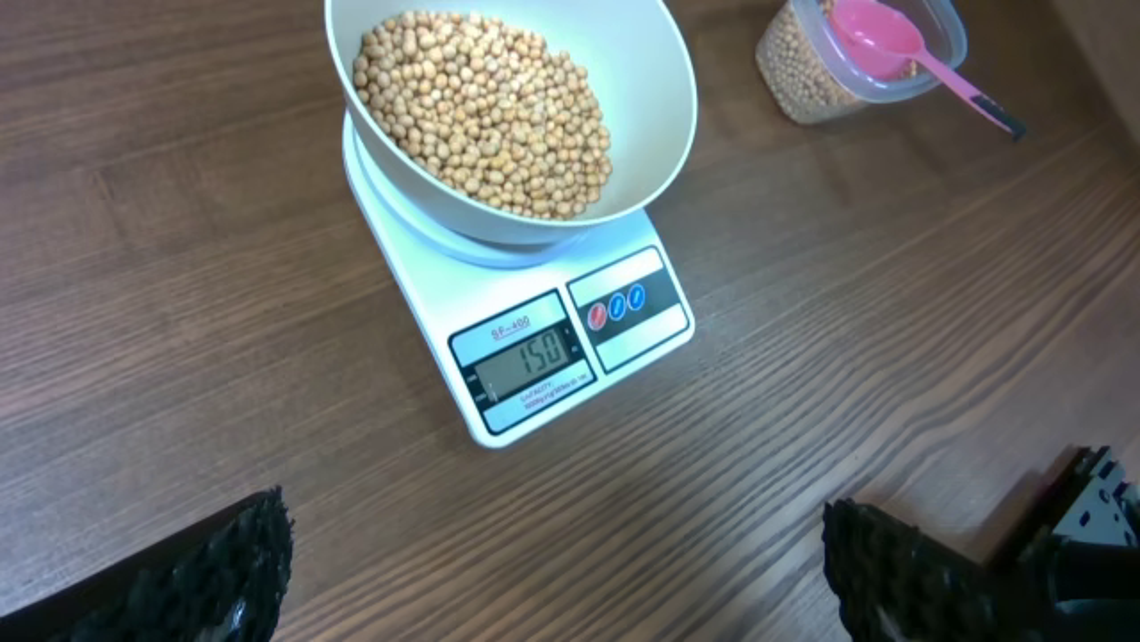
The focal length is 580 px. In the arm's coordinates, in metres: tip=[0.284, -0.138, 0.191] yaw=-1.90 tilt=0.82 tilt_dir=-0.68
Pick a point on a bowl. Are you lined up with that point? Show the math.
Bowl: pixel (618, 36)
Where the gripper would land, going straight down: (421, 507)
Offset right in the image ≈ 0.073 m
Offset up in the image ≈ 0.237 m
Image right, in the arm's axes = (cos(yaw), sin(yaw)) = (cos(-1.90), sin(-1.90)) = (-0.323, -0.946)
Image up, in the arm's axes = (-sin(yaw), cos(yaw)) = (0.946, -0.323)
Move = offset right * image right + offset up * image up = 0.073 * (-0.323, -0.946) + 0.237 * (0.946, -0.323) = (0.201, -0.146) m
New position = tip + move = (0.284, -0.138) + (0.201, -0.146) = (0.485, -0.284) m
Length of the move = sqrt(0.201^2 + (-0.146)^2) = 0.248 m
Lined up (within 0.02 m)? 0.248 >= 0.02, so no
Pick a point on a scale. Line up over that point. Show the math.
Scale: pixel (544, 318)
Where the gripper would land, going straight down: (421, 507)
Offset right in the image ≈ 0.054 m
Offset up in the image ≈ 0.097 m
Image right, in the arm's axes = (cos(yaw), sin(yaw)) = (cos(-1.90), sin(-1.90)) = (-0.323, -0.946)
Image up, in the arm's axes = (-sin(yaw), cos(yaw)) = (0.946, -0.323)
Move = offset right * image right + offset up * image up = 0.054 * (-0.323, -0.946) + 0.097 * (0.946, -0.323) = (0.074, -0.082) m
New position = tip + move = (0.284, -0.138) + (0.074, -0.082) = (0.358, -0.220) m
Length of the move = sqrt(0.074^2 + (-0.082)^2) = 0.110 m
Lined up before the move (within 0.02 m)? 0.110 >= 0.02, so no
